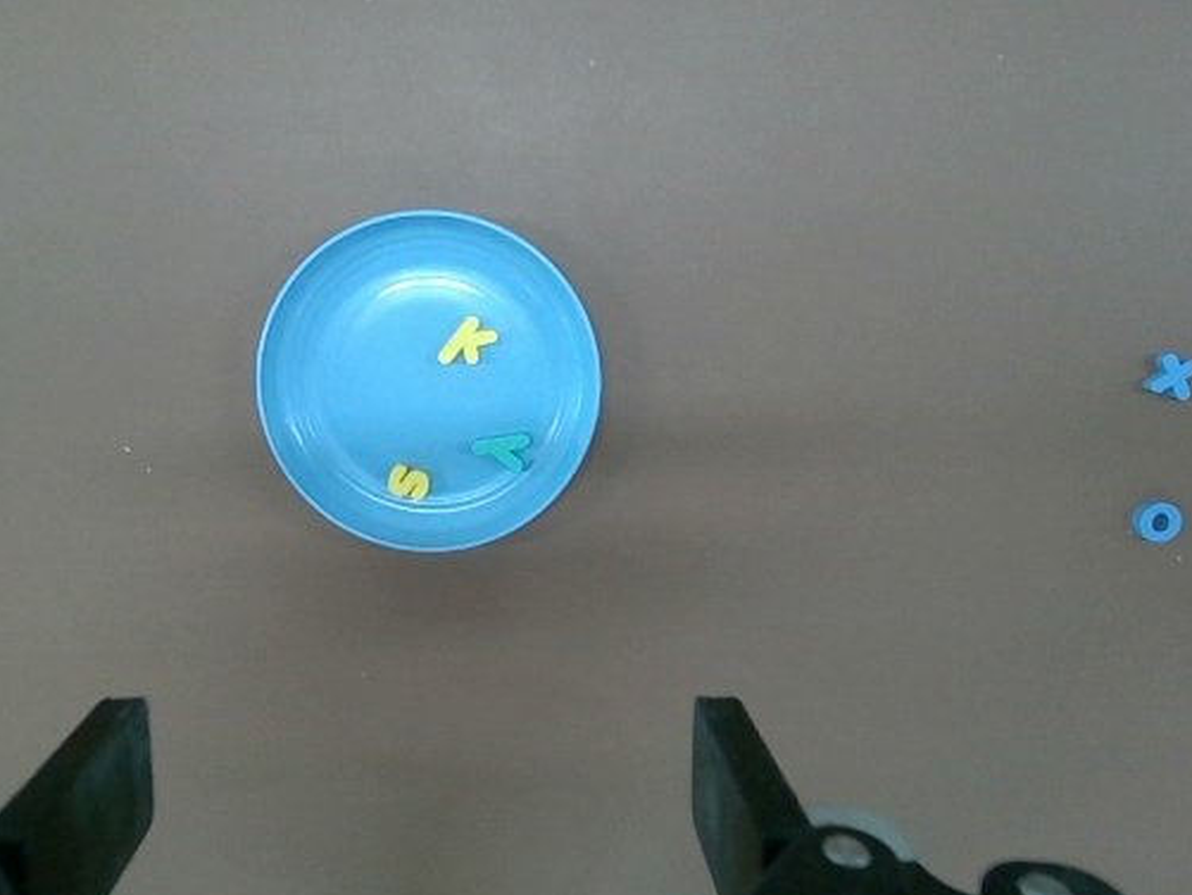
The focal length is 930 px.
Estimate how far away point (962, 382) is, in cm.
54.3
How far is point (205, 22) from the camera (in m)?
0.53
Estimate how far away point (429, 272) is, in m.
0.54
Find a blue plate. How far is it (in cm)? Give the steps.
Location: (431, 372)
Endpoints: (258, 382), (600, 382)
Size in the image = 600 − 258 = 342 px
Physical size ≈ 19.7 cm
Distance = focal length × physical size ÷ size in the image = 930 × 19.7 ÷ 342 = 53.6 cm
